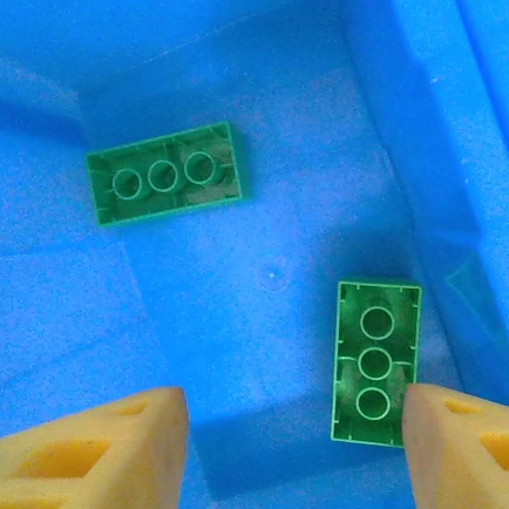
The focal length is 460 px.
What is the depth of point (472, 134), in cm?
8.5
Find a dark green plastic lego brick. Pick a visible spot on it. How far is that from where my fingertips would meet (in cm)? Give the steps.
Where the fingertips would meet: pixel (292, 410), depth ≈ 9.3 cm
Dark green plastic lego brick: pixel (378, 312), depth ≈ 17.9 cm
Ahead = object depth − fingertip depth = 17.9 − 9.3 = 8.6 cm
Right of the fingertips ≈ 3.5 cm
Down from the fingertips ≈ -0.6 cm
Distance = √(ahead² + right² + down²) = √(8.6² + 3.5² + (-0.6)²) = 9.3 cm
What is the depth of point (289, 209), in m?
0.20
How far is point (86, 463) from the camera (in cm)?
7.2
